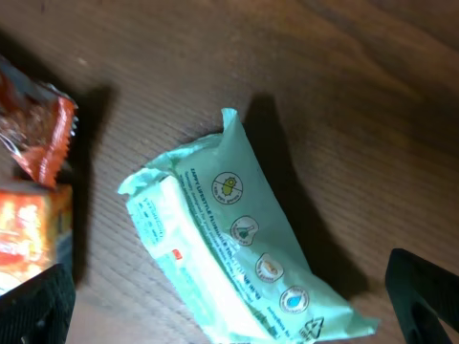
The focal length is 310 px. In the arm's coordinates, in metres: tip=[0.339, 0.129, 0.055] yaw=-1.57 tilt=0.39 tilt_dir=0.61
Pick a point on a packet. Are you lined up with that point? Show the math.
Packet: pixel (217, 235)
Going straight down, the gripper lands at: (239, 249)
Offset right in the picture ~ -0.009 m
Offset up in the picture ~ 0.005 m
Picture right, in the arm's axes = (cos(yaw), sin(yaw)) = (cos(-1.57), sin(-1.57)) = (0.001, -1.000)
Picture up, in the arm's axes = (-sin(yaw), cos(yaw)) = (1.000, 0.001)
Move = offset right * picture right + offset up * picture up = -0.009 * (0.001, -1.000) + 0.005 * (1.000, 0.001) = (0.005, 0.009) m
New position = tip + move = (0.339, 0.129) + (0.005, 0.009) = (0.344, 0.138) m
Length of the move = sqrt(0.005**2 + 0.009**2) = 0.010 m
Lined up (within 0.02 m)? 0.010 < 0.02, so yes
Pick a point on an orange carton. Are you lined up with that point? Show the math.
Orange carton: pixel (17, 211)
Going straight down, the gripper lands at: (239, 249)
Offset right in the picture ~ -0.120 m
Offset up in the picture ~ 0.004 m
Picture right, in the arm's axes = (cos(yaw), sin(yaw)) = (cos(-1.57), sin(-1.57)) = (0.001, -1.000)
Picture up, in the arm's axes = (-sin(yaw), cos(yaw)) = (1.000, 0.001)
Move = offset right * picture right + offset up * picture up = -0.120 * (0.001, -1.000) + 0.004 * (1.000, 0.001) = (0.004, 0.120) m
New position = tip + move = (0.339, 0.129) + (0.004, 0.120) = (0.343, 0.249) m
Length of the move = sqrt(0.004**2 + 0.120**2) = 0.120 m
Lined up (within 0.02 m)? 0.120 >= 0.02, so no
